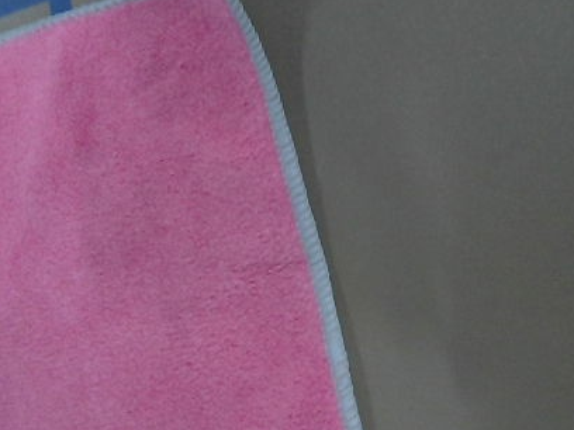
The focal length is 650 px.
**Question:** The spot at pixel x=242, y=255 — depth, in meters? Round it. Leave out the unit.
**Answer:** 0.23

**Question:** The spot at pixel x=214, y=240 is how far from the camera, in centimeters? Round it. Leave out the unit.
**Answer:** 23

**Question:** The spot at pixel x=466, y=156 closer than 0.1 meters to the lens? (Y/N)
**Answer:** N

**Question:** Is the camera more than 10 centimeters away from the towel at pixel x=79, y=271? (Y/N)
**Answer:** Y

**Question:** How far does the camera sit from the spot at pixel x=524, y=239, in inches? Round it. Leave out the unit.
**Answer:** 8

